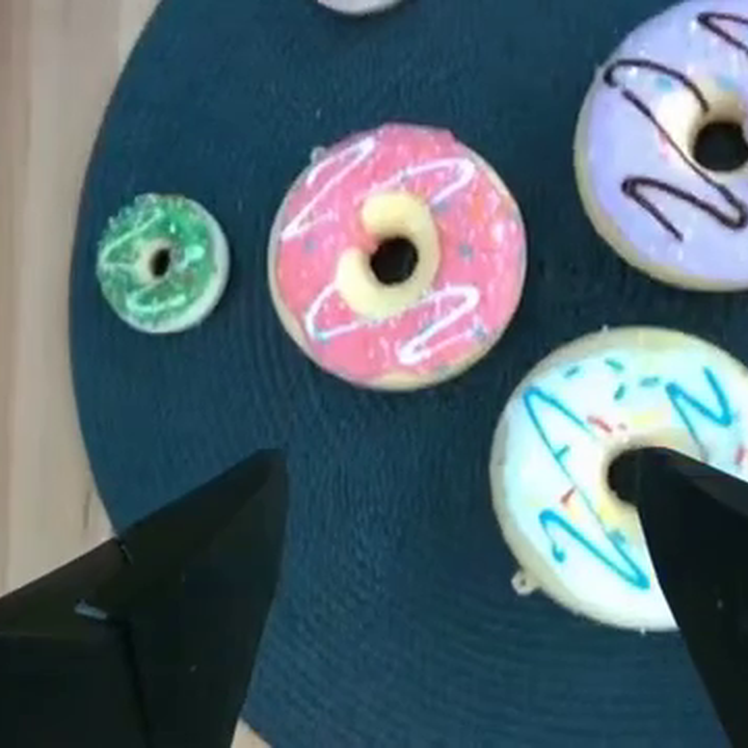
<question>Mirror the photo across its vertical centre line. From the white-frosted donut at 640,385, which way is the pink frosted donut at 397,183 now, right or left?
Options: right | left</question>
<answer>right</answer>
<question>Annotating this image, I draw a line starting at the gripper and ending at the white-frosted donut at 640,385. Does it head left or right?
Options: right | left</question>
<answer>right</answer>
